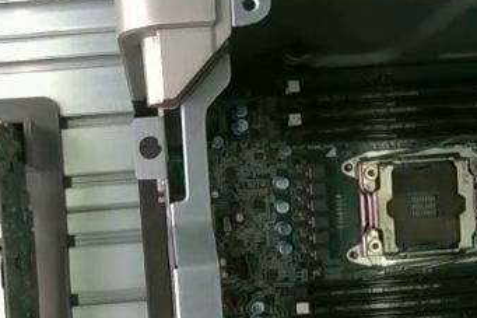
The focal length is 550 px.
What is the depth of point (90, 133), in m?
0.371
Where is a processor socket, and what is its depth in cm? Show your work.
Position in the image: (424, 198)
Opposite edges: (418, 150), (426, 264)
Size in pixels = sqrt((426 - 418)^2 + (264 - 150)^2) = 114 px
Real size: about 7.4 cm
Distance from the camera = focal length * real size / size in pixels = 550 * 7.4 / 114 = 35.7 cm
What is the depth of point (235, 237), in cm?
35.4
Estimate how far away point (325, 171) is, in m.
0.354
